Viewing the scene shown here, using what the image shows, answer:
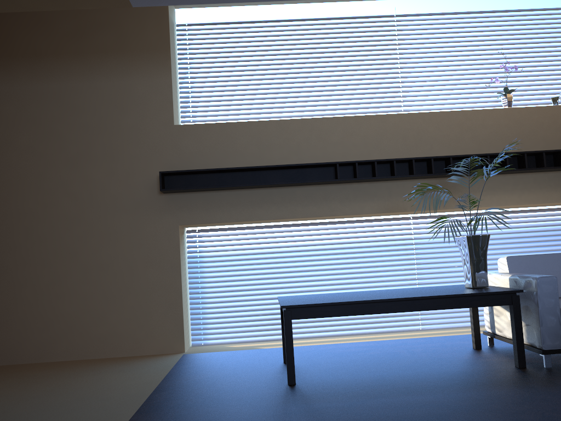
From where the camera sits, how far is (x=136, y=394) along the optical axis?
369cm

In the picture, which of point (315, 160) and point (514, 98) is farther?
point (514, 98)

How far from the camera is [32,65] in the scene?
5.48 meters

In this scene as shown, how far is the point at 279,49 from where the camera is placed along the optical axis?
5.95 metres

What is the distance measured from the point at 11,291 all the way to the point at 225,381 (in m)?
2.89

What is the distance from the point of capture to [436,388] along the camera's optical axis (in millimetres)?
3359

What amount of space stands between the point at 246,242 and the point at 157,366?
177 cm

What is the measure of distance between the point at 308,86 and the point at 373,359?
10.9ft

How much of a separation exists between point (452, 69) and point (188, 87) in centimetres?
327

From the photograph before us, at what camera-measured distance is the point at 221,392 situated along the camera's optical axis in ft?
11.9

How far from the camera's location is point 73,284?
17.5ft

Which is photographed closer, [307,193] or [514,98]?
[307,193]

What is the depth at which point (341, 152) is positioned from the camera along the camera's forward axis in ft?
18.2

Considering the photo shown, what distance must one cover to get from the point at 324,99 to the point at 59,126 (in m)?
3.08

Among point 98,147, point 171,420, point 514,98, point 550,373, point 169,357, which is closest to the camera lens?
point 171,420

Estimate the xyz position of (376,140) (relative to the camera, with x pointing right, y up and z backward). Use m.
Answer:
(1.09, 0.95, -5.56)

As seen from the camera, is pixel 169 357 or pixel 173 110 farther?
pixel 173 110

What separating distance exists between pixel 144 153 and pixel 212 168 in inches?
30.4

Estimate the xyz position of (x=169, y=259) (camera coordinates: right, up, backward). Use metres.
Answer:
(-1.24, -0.40, -5.38)

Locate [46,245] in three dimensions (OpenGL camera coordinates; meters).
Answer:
(-2.58, -0.25, -5.34)

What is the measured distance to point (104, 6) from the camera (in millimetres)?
3824

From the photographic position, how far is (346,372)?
157 inches

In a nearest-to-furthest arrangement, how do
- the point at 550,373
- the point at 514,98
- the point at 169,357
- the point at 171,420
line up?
the point at 171,420 < the point at 550,373 < the point at 169,357 < the point at 514,98
